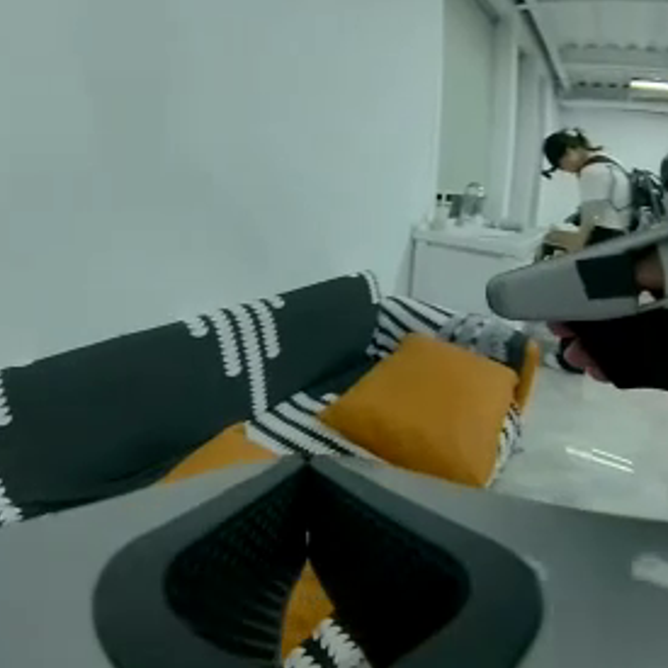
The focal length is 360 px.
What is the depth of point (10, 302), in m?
0.572
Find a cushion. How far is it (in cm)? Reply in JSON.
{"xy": [431, 411], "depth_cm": 78.3}
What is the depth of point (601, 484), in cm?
110.5
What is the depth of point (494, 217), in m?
2.998
